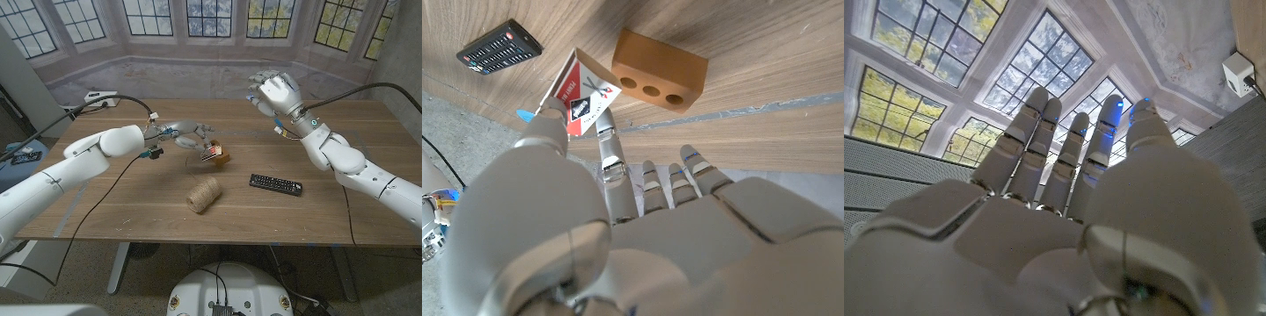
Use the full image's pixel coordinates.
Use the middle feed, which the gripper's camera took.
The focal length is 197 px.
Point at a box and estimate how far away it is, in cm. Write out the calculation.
Position in the image: (581, 93)
Edges: (556, 77), (602, 113)
Size in the image = √((602 − 556)² + (113 − 77)²) = 58 px
Actual size ≈ 3.6 cm
Distance from the camera = focal length × actual size / size in the image = 197 × 3.6 / 58 = 12.2 cm
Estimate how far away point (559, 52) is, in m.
0.273
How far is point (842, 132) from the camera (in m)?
0.261
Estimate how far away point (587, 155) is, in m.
0.909
